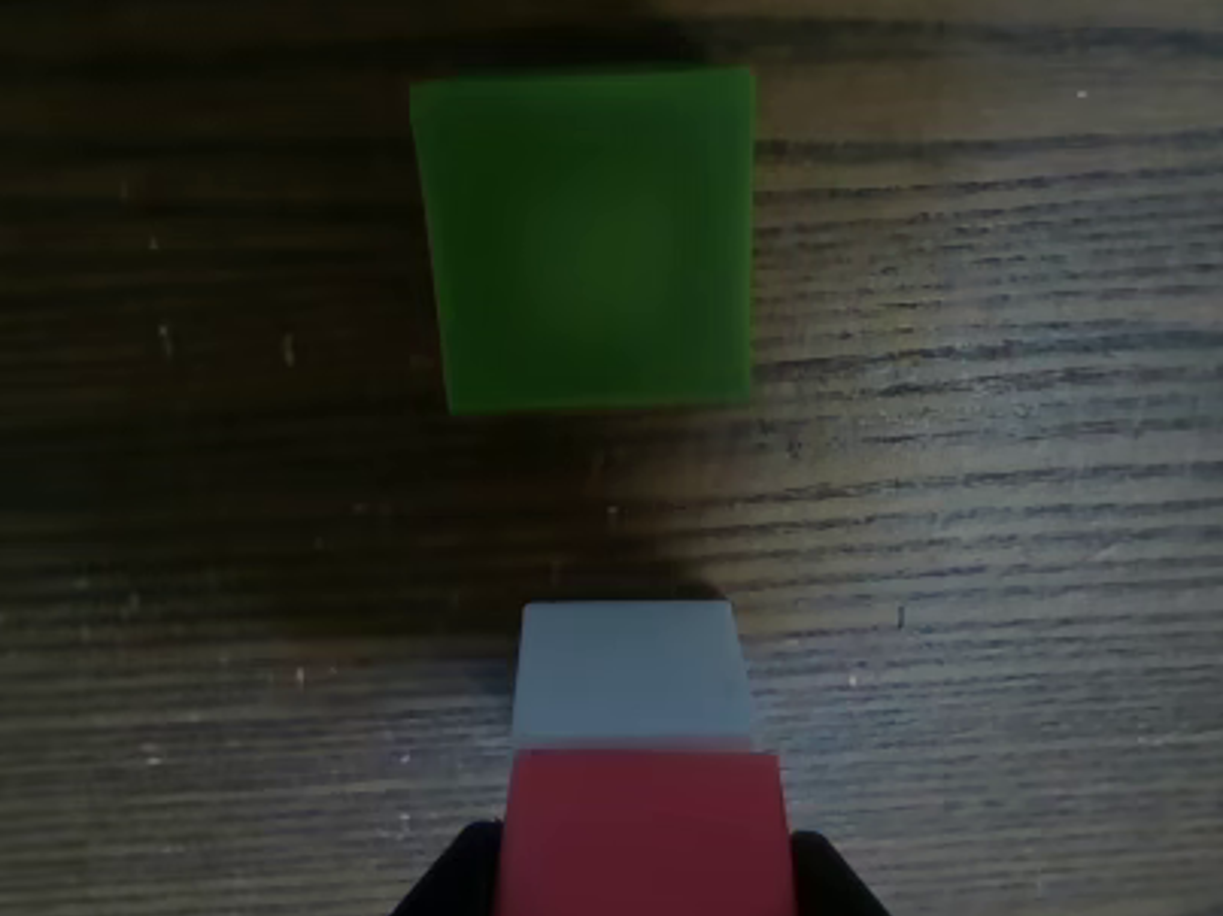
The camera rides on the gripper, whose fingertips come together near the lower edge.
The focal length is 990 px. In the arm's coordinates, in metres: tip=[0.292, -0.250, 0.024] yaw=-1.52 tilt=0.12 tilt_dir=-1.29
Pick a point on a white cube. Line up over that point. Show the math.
White cube: pixel (635, 671)
Spot straight below the gripper: (618, 683)
Gap right in the image ≈ 0.002 m
Gap up in the image ≈ 0.012 m
Image right, in the arm's axes = (cos(yaw), sin(yaw)) = (cos(-1.52), sin(-1.52)) = (0.051, -0.999)
Image up, in the arm's axes = (-sin(yaw), cos(yaw)) = (0.999, 0.051)
Move = gap right × image right + gap up × image up = 0.002 × (0.051, -0.999) + 0.012 × (0.999, 0.051) = (0.012, -0.001) m
Target = tip + move = (0.292, -0.250) + (0.012, -0.001) = (0.304, -0.251) m
Length of the move = √(0.012² + (-0.001)²) = 0.012 m
Lined up before the move (within 0.02 m)? 0.012 < 0.02, so yes
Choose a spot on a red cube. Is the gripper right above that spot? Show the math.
Red cube: pixel (644, 853)
Spot straight below the gripper: (618, 683)
Gap right in the image ≈ 0.001 m
Gap up in the image ≈ 0.012 m, ignoring height (the point only appears below the landing spot because of the viewpoint)
Image right, in the arm's axes = (cos(yaw), sin(yaw)) = (cos(-1.52), sin(-1.52)) = (0.051, -0.999)
Image up, in the arm's axes = (-sin(yaw), cos(yaw)) = (0.999, 0.051)
Move = gap right × image right + gap up × image up = 0.001 × (0.051, -0.999) + 0.012 × (0.999, 0.051) = (0.012, 0.000) m
Target = tip + move = (0.292, -0.250) + (0.012, 0.000) = (0.304, -0.250) m
Length of the move = √(0.012² + 0.000²) = 0.012 m
Lined up (within 0.02 m)? 0.012 < 0.02, so yes
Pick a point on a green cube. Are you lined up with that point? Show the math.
Green cube: pixel (590, 241)
Spot straight below the gripper: (618, 683)
Gap right in the image ≈ -0.002 m
Gap up in the image ≈ 0.061 m
Image right, in the arm's axes = (cos(yaw), sin(yaw)) = (cos(-1.52), sin(-1.52)) = (0.051, -0.999)
Image up, in the arm's axes = (-sin(yaw), cos(yaw)) = (0.999, 0.051)
Move = gap right × image right + gap up × image up = -0.002 × (0.051, -0.999) + 0.061 × (0.999, 0.051) = (0.061, 0.005) m
Target = tip + move = (0.292, -0.250) + (0.061, 0.005) = (0.353, -0.245) m
Length of the move = √(0.061² + 0.005²) = 0.061 m
Lined up (within 0.02 m)? 0.061 ≥ 0.02, so no
